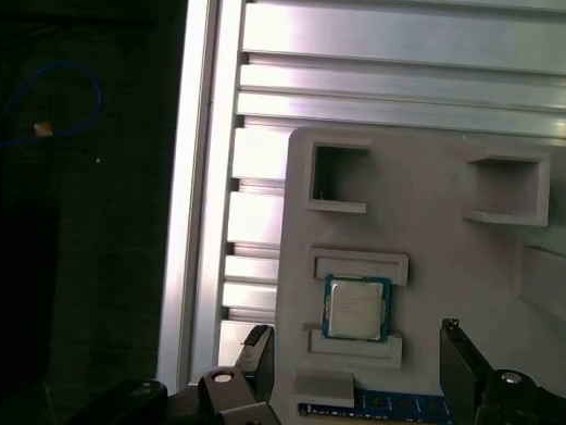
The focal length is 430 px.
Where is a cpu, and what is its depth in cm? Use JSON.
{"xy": [354, 307], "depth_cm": 24.3}
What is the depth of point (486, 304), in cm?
25.7
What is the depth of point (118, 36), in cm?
115.4
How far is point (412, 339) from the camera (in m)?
0.26
